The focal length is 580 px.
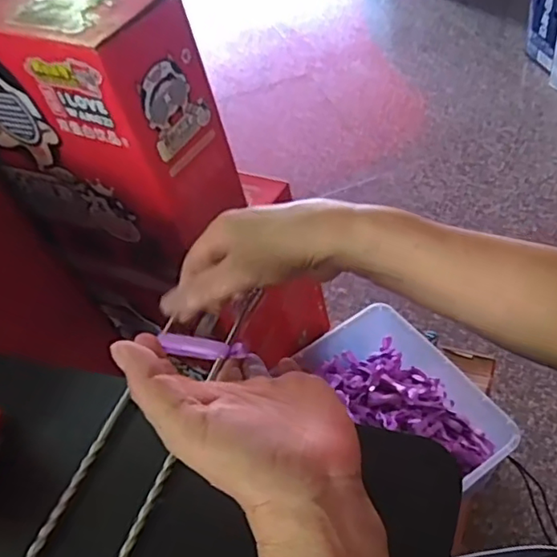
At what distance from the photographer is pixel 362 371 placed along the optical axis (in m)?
0.824

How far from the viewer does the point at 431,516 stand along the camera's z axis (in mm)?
485

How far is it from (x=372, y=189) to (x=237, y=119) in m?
0.698

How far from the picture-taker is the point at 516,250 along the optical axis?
1.158ft

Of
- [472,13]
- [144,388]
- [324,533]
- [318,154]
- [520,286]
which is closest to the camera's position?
[324,533]

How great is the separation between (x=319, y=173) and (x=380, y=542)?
1624 millimetres

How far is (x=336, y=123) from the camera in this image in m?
1.999

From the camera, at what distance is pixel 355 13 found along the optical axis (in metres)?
2.560

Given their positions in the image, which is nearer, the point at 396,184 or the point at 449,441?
the point at 449,441

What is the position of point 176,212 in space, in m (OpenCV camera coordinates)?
(-0.085, -0.057, 0.572)

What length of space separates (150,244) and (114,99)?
165 millimetres

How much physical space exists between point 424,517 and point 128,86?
16.99 inches

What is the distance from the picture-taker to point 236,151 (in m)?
1.988

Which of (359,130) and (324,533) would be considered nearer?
(324,533)

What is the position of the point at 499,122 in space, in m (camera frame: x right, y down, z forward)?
(0.729, -0.507, 1.829)

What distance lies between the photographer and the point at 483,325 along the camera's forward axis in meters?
0.370

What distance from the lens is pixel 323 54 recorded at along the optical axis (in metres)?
2.326

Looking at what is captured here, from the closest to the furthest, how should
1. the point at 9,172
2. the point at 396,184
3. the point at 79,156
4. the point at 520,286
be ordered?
the point at 520,286 < the point at 79,156 < the point at 9,172 < the point at 396,184

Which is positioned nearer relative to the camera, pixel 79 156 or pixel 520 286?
pixel 520 286

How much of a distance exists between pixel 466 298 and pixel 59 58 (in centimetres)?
35.3

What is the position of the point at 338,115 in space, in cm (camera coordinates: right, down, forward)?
(22.4, -54.1, 201.7)

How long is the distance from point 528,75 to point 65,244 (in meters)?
1.867

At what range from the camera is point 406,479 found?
50.1 cm
